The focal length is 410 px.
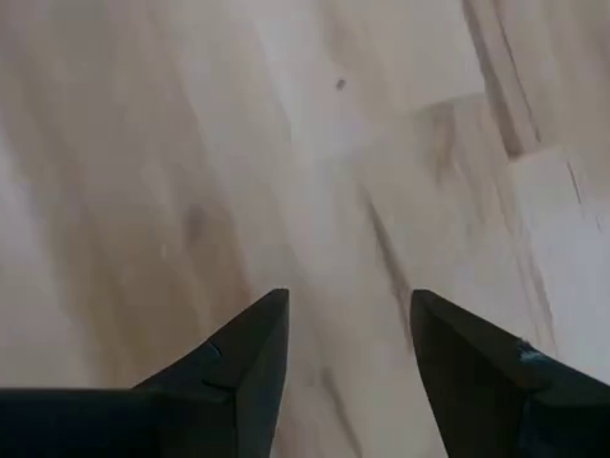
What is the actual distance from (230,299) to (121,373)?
3.8cm

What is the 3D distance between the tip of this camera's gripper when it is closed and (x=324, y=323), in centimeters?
3.6

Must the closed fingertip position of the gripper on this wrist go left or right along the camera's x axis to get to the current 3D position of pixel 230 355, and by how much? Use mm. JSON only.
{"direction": "left", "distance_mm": 25}

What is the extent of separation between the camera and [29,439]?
36 mm

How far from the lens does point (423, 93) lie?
16.0cm

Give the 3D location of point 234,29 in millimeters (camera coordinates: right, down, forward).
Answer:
(-24, -67, 138)

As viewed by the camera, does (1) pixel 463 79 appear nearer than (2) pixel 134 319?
No

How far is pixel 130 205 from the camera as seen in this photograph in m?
0.124

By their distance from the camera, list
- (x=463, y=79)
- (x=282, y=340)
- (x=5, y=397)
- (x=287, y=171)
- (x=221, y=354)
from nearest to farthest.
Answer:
(x=5, y=397) → (x=221, y=354) → (x=282, y=340) → (x=287, y=171) → (x=463, y=79)

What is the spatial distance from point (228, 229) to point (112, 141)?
0.043m

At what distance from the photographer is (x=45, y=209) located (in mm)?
117

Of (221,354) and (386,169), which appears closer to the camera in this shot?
(221,354)

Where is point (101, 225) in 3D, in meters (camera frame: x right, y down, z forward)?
(-0.060, -0.001, 0.121)

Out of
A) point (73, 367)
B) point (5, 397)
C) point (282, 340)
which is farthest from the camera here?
point (73, 367)

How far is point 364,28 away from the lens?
0.503ft

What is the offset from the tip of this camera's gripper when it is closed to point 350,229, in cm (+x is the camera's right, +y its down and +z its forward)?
(0.3, -1.9, 3.8)

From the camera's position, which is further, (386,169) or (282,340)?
(386,169)

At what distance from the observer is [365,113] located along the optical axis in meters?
0.151

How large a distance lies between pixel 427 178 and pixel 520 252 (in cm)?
5.4

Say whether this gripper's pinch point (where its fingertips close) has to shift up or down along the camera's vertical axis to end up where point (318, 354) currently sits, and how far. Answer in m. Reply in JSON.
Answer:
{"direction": "down", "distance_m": 0.024}

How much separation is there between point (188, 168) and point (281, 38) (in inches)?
2.22

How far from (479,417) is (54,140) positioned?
128 mm

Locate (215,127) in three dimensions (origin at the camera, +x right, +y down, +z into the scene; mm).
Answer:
(-29, -33, 134)

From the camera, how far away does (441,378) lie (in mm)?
85

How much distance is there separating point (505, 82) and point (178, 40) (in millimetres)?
133

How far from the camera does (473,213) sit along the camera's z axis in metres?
0.164

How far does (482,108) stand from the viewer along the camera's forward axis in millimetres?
169
